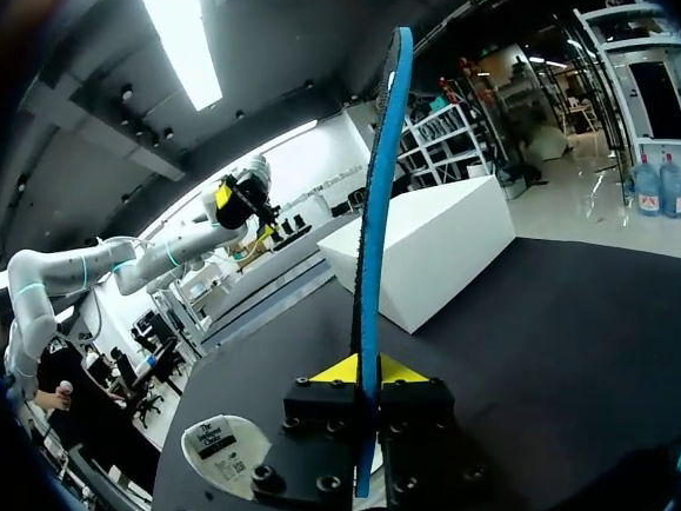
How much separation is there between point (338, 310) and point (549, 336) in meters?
0.460

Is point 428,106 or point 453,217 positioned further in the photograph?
point 428,106

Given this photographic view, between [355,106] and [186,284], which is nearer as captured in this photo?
[186,284]

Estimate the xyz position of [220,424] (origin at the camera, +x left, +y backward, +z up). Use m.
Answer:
(0.098, -0.142, -0.127)

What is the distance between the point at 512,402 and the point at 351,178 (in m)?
4.725

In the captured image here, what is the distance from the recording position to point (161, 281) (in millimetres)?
1483

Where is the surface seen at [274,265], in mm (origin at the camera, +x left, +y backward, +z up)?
(506, -1850, -73)

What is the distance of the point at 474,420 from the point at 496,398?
0.110 feet

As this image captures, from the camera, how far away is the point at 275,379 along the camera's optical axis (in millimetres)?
446

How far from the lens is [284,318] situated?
0.737 m

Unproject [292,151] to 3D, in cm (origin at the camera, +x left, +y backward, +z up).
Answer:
(99.3, -453.9, 205.1)

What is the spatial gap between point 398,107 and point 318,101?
17.706ft

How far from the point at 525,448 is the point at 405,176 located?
369.9 centimetres

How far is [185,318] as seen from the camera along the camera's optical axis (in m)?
1.755

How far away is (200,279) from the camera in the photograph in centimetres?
429.3

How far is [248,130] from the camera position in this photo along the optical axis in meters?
4.214

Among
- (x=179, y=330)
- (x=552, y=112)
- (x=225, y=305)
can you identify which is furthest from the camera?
(x=552, y=112)

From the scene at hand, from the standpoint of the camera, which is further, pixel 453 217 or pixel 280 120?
pixel 280 120

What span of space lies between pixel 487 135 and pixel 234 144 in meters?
4.357

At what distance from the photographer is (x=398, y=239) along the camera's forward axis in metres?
0.333

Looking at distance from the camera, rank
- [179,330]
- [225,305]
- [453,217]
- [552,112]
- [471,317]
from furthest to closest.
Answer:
[552,112], [179,330], [225,305], [453,217], [471,317]

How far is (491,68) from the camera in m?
3.316

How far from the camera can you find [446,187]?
0.491 meters
